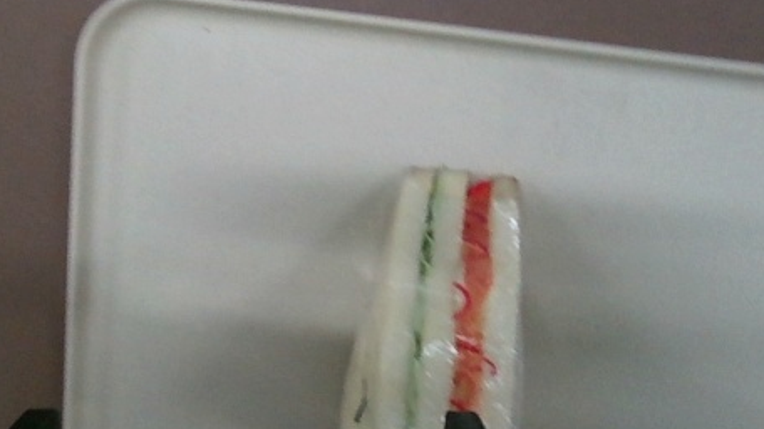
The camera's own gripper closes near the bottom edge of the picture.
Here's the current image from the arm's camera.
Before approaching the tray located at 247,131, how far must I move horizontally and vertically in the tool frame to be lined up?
left: 1.3 cm, up: 6.6 cm
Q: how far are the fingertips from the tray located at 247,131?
15.3 cm
